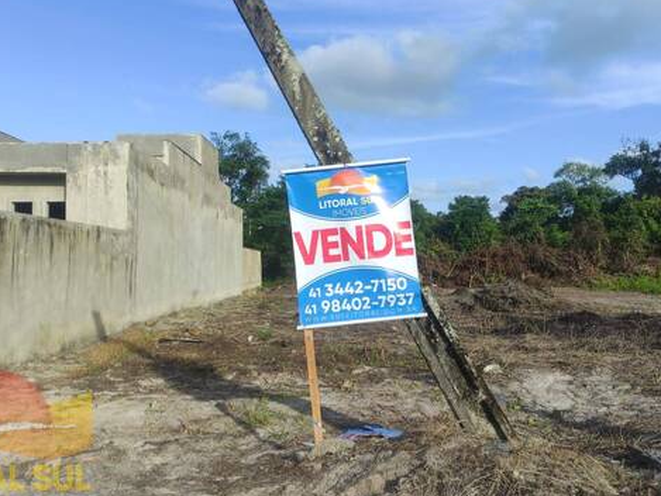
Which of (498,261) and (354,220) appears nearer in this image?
(354,220)

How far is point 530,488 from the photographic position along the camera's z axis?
373 cm

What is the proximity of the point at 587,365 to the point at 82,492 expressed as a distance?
20.8ft

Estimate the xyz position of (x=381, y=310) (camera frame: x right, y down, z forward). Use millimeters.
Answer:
(335, 414, 4791)

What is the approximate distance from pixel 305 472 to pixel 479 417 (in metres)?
1.28

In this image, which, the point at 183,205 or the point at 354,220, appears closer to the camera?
the point at 354,220

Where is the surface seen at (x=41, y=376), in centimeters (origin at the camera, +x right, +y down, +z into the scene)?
(-330, 147, 827)

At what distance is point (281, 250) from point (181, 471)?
112ft

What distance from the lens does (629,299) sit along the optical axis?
67.8 feet

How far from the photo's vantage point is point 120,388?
7.62m

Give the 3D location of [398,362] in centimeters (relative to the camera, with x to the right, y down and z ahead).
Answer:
(85, 144, 910)

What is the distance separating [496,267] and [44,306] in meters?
19.5

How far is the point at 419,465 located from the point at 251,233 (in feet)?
112

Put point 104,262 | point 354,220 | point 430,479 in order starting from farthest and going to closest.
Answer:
point 104,262 → point 354,220 → point 430,479

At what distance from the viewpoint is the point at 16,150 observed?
46.5 ft

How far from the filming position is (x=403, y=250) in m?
4.84

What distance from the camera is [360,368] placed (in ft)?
28.7

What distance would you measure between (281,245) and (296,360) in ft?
95.7

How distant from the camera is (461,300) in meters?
18.7

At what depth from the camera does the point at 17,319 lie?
8731 millimetres

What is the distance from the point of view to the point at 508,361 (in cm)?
918

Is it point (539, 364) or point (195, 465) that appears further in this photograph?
point (539, 364)

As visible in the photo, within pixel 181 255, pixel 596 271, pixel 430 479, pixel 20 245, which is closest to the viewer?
pixel 430 479
